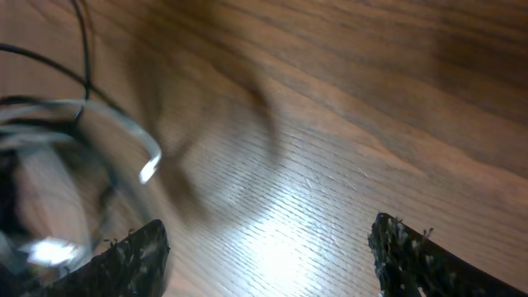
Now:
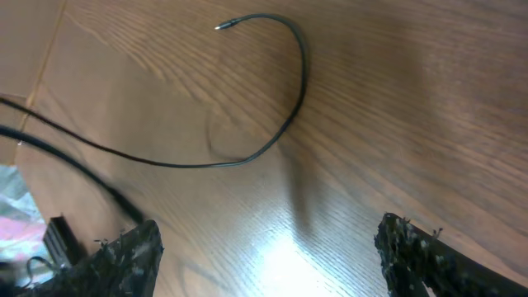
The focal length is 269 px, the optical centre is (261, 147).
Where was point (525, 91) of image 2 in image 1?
out of view
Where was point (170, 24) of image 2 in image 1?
out of view
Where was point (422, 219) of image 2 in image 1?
[363, 120]
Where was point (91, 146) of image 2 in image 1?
out of view
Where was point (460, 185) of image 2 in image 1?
[408, 61]
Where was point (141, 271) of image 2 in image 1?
on the gripper
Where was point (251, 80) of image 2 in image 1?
out of view
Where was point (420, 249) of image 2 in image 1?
on the gripper
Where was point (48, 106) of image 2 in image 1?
out of view
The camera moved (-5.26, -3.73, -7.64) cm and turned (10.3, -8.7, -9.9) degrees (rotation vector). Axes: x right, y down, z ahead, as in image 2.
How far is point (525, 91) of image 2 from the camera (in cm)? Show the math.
Match in image 1: out of view, so can't triangulate
Depth by eye ~ 20.6 cm
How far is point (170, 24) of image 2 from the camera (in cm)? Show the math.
Match in image 1: out of view, so can't triangulate
Depth by eye ~ 44.7 cm
